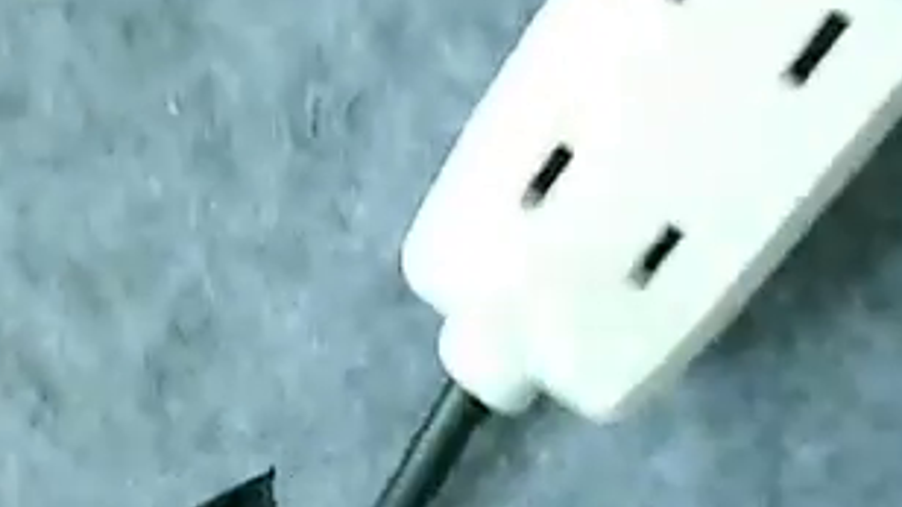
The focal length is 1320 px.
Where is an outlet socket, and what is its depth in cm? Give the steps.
Pixel: (677, 115)
Edge pixels: (519, 44), (795, 242)
Size in the image = √((795 - 519)² + (242 - 44)²) = 340 px
Physical size ≈ 3.0 cm
Distance from the camera = focal length × physical size / size in the image = 1320 × 3.0 / 340 = 11.6 cm
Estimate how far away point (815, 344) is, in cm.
13.5
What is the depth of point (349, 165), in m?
0.15
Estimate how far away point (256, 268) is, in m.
0.16
